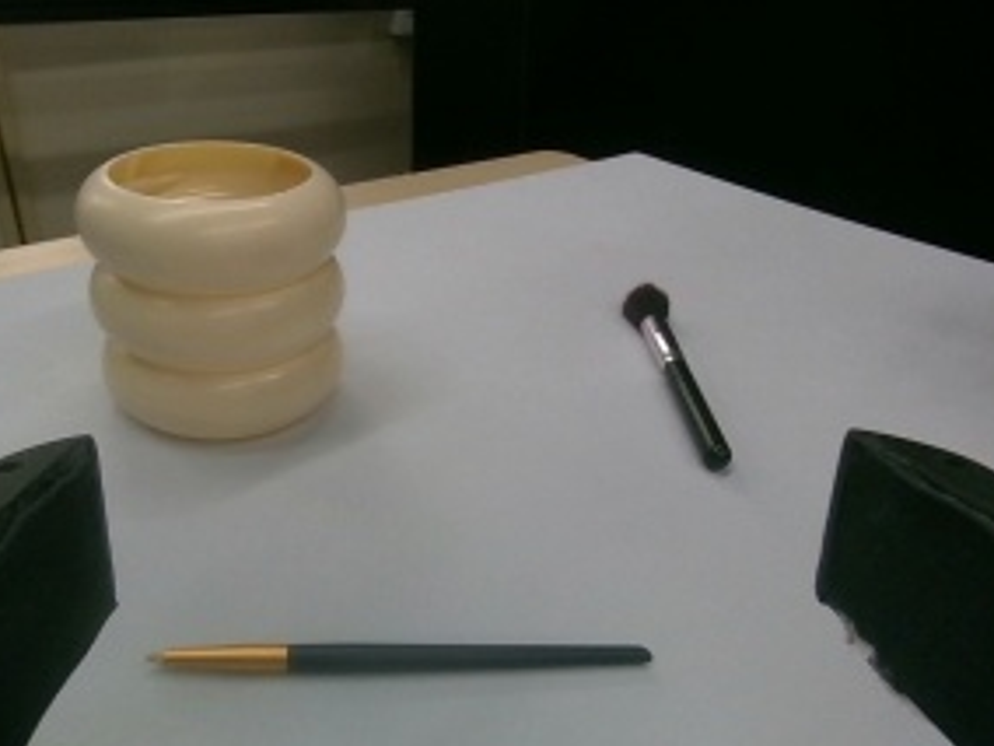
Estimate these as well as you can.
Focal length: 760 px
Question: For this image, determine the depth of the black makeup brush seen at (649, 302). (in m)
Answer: Roughly 0.413 metres from the viewpoint.

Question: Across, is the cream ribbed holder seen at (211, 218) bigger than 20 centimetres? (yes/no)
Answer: No

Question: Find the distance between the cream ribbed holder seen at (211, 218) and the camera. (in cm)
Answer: 26.2 centimetres from the camera.

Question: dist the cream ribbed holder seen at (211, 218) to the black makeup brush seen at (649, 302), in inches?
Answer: About 10.0 inches.

